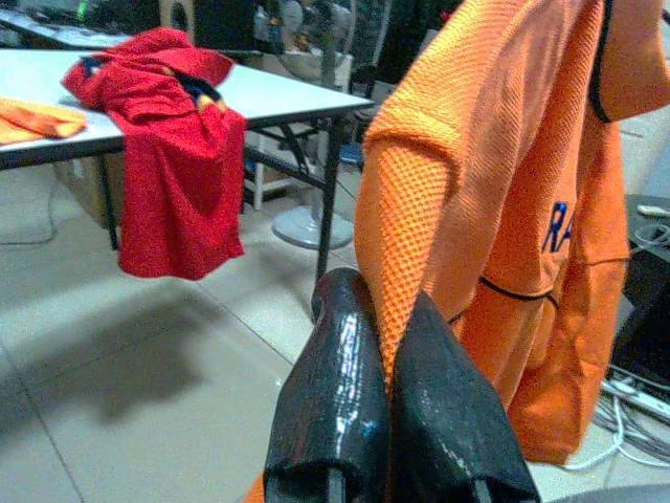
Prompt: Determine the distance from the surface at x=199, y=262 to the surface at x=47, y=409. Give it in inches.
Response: roughly 23.1 in

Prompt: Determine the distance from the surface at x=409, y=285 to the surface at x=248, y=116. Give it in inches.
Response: roughly 30.1 in

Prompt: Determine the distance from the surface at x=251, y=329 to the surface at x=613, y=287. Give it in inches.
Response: roughly 41.7 in

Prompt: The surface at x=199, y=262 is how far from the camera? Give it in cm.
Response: roughly 74.7 cm

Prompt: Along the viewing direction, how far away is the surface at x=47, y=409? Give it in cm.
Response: roughly 97.2 cm

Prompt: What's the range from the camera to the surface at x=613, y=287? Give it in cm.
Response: roughly 35.4 cm

